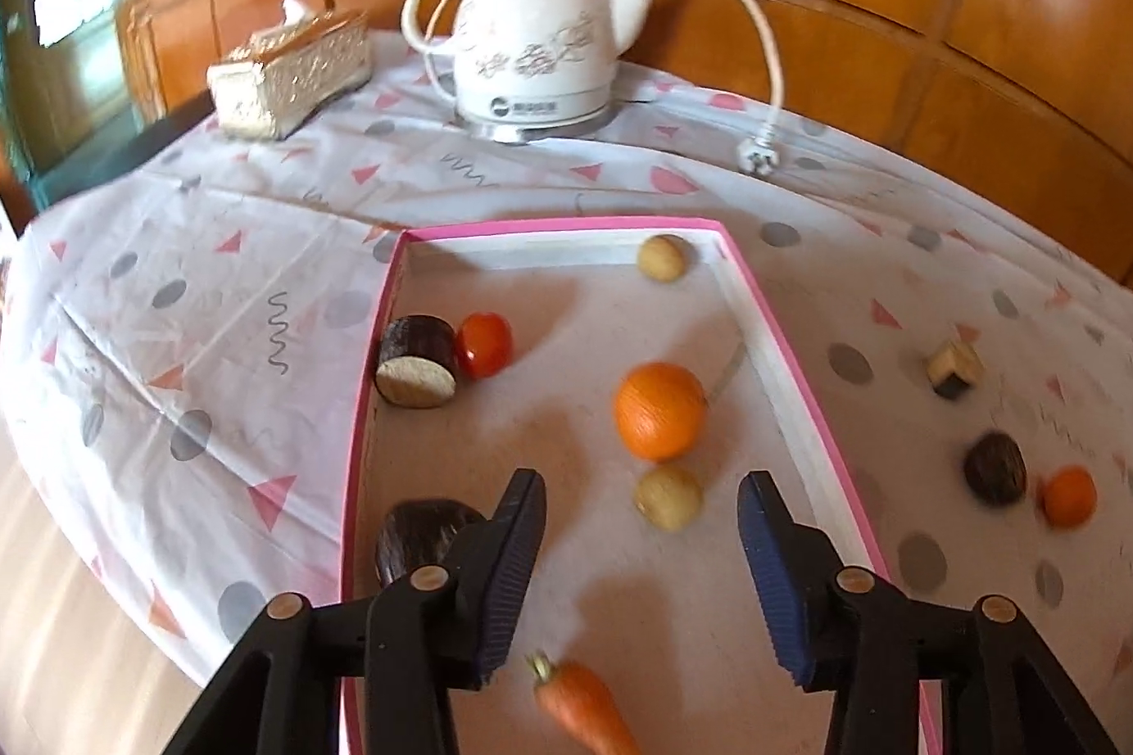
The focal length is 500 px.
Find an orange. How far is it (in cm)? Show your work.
Location: (659, 405)
Endpoints: (614, 411), (706, 411)
Span in the image = 706 - 614 = 92 px
Physical span: about 3.6 cm
Distance = focal length * physical span / span in the image = 500 * 3.6 / 92 = 19.6 cm
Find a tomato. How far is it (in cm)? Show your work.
Location: (482, 335)
Endpoints: (481, 313), (487, 377)
Span in the image = sqrt((487 - 481)^2 + (377 - 313)^2) = 64 px
Physical span: about 2.8 cm
Distance = focal length * physical span / span in the image = 500 * 2.8 / 64 = 21.9 cm
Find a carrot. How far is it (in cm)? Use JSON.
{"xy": [573, 693], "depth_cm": 12.6}
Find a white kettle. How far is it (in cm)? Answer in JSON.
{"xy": [541, 32], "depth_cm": 32.6}
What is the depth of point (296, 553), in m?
0.15
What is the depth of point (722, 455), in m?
0.21
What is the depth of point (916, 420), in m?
0.25
